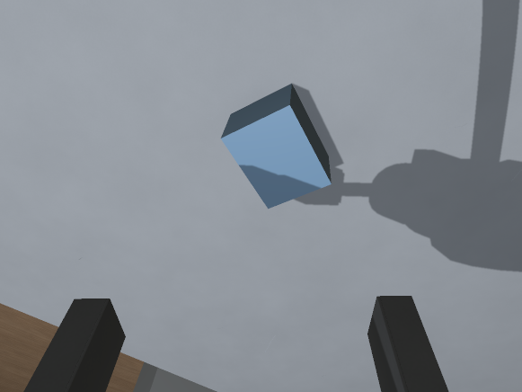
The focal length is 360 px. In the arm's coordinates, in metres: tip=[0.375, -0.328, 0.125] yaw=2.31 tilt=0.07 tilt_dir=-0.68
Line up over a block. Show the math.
Block: at (278, 147)
Spot straight below the gripper: (270, 156)
Offset right in the image ~ 0.004 m
Offset up in the image ~ 0.006 m
Image right, in the arm's axes = (cos(yaw), sin(yaw)) = (cos(2.31), sin(2.31)) = (-0.674, 0.739)
Image up, in the arm's axes = (-sin(yaw), cos(yaw)) = (-0.739, -0.674)
Move = offset right * image right + offset up * image up = 0.004 * (-0.674, 0.739) + 0.006 * (-0.739, -0.674) = (-0.007, -0.001) m
New position = tip + move = (0.375, -0.328) + (-0.007, -0.001) = (0.368, -0.329) m
Distance to move = sqrt((-0.007)**2 + (-0.001)**2) = 0.007 m
Lined up before the move (within 0.02 m)? 0.007 < 0.02, so yes
